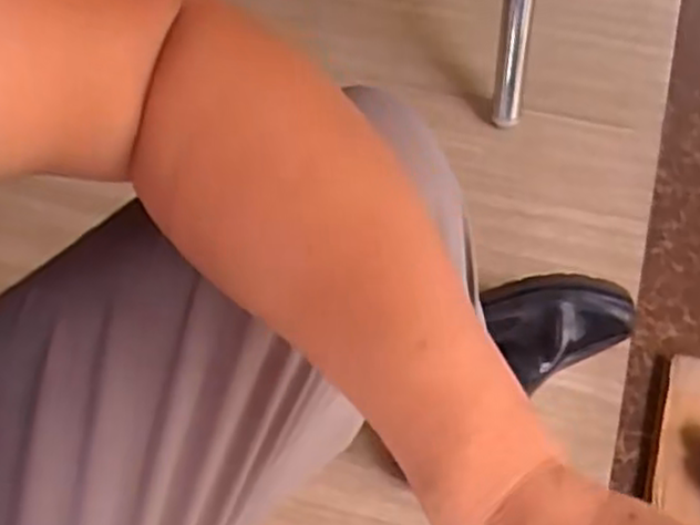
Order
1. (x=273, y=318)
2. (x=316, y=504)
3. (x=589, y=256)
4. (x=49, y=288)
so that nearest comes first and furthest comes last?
1. (x=273, y=318)
2. (x=49, y=288)
3. (x=316, y=504)
4. (x=589, y=256)

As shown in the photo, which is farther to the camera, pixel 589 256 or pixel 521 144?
pixel 521 144

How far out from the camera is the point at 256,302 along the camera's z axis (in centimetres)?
31.4

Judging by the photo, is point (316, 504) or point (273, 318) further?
point (316, 504)

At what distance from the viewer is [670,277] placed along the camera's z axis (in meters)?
0.889

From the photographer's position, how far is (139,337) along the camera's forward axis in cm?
38.2

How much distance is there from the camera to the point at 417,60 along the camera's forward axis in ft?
3.922

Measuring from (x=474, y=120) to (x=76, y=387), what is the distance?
2.391 ft

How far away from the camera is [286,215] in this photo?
0.286m

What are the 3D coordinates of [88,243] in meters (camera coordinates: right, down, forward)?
(-0.125, -0.009, 0.414)

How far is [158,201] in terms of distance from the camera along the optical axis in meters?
0.336

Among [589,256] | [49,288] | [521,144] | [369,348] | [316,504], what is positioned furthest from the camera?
[521,144]

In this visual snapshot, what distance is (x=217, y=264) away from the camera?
31.7cm

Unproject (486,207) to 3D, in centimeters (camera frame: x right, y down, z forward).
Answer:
(16.7, -6.6, 95.8)

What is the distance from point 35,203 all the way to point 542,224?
0.612 meters

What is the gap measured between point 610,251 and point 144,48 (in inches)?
28.16

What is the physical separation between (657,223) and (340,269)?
0.752 m

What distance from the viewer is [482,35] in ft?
3.693

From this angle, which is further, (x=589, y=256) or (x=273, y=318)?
(x=589, y=256)

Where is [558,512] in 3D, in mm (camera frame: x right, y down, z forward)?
(63, 75, 236)

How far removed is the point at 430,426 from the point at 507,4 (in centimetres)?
98.7

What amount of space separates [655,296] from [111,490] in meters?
0.664

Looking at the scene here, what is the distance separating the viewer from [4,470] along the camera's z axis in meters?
0.403
